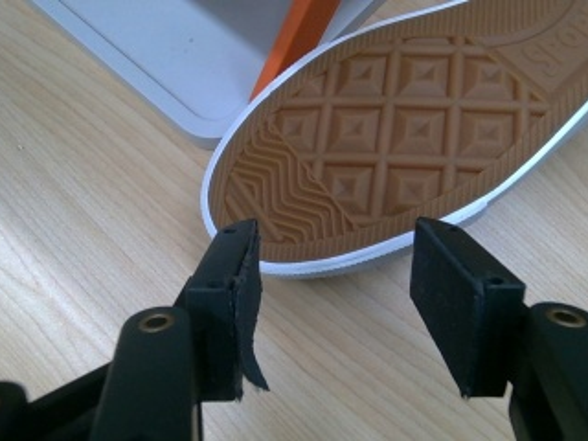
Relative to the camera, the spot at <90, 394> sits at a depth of 64 mm.
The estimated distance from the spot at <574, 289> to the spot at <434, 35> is 141 mm.
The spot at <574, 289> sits 194 mm from the camera.
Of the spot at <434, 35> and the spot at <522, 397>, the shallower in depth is the spot at <522, 397>.
